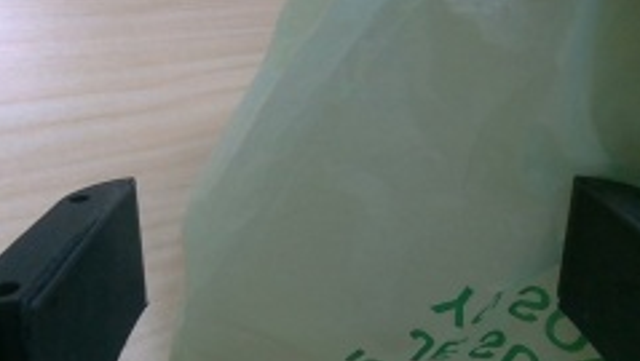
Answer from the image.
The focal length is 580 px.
1. is the spot at (413, 94) further away than 7 centimetres from cam
Yes
2. does the spot at (472, 127) exceed 4.3 centimetres in distance from the camera
Yes
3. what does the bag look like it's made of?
thin, see-through plastic film
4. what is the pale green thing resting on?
it's lying on a light surface with a wood grain look.
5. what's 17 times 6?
17 times 6 is 102.
6. Estimate the distance from the camera to the spot at (78, 159).
Around 18.5 centimetres
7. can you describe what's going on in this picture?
a thin, pale green bag with darker green printing lies on a light wood-grain surface. two dark gripper fingers poke in from the left and right edges, one on each side of the view. the image is a bit soft and blurry.
8. Please estimate how far the bag at (437, 180) lies from the spot at (595, 41).
Around 3.1 centimetres
